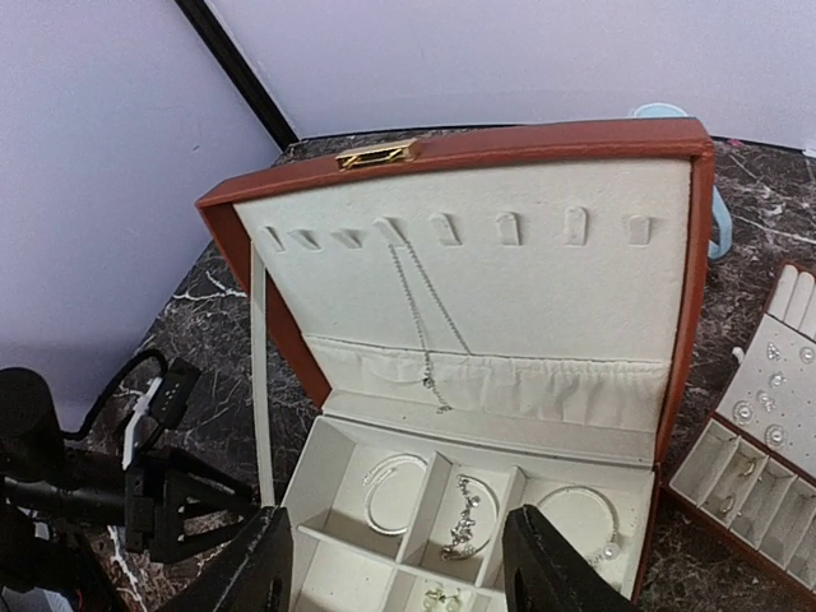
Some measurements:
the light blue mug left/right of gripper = Right
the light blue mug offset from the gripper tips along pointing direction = 21 centimetres
